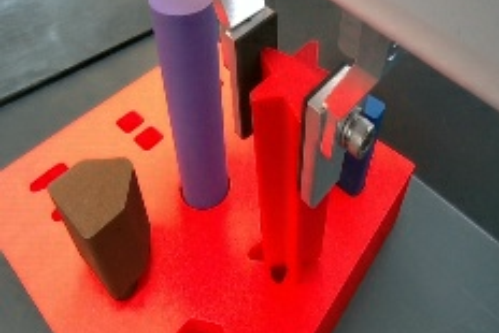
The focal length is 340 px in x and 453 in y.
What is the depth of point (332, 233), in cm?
22.0
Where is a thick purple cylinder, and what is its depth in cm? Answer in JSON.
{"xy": [181, 11], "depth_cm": 15.6}
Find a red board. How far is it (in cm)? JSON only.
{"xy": [203, 293], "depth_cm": 19.6}
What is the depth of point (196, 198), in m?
0.22
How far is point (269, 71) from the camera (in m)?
0.13
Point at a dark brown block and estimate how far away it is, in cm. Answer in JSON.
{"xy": [100, 203], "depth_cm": 16.2}
